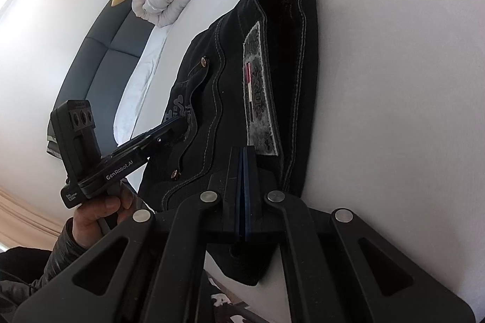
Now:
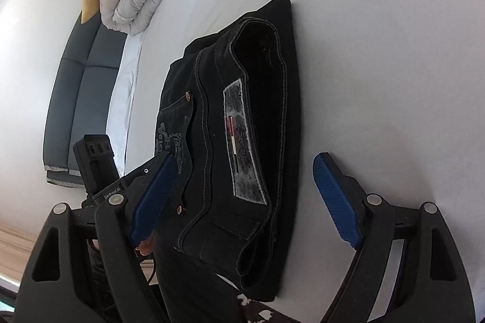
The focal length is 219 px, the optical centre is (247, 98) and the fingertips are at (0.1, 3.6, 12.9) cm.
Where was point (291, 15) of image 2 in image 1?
out of view
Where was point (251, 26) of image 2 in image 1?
out of view
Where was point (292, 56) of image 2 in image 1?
[312, 14]
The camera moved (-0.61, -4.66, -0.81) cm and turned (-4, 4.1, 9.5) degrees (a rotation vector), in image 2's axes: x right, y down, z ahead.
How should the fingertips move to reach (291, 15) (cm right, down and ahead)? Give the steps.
In image 1: out of view, so can't triangulate
Depth by eye ~ 15.6 cm
Right of the camera ~ 3.4 cm
Down from the camera ~ -6.3 cm
Offset = (right, down, depth) - fingertips = (3.4, -6.3, 15.6) - (0.1, 3.6, 12.9) = (3.3, -9.9, 2.7) cm
Between the fingers? no
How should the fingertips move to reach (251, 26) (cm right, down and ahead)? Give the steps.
In image 1: out of view, so can't triangulate
Depth by eye ~ 14.8 cm
Right of the camera = (x - centre x) * depth / focal length = (251 - 247) * 14.8 / 219 = 0.3 cm
Down from the camera = (y - centre y) * depth / focal length = (26 - 98) * 14.8 / 219 = -4.9 cm
Offset = (right, down, depth) - fingertips = (0.3, -4.9, 14.8) - (0.1, 3.6, 12.9) = (0.2, -8.5, 1.9) cm
Between the fingers? no
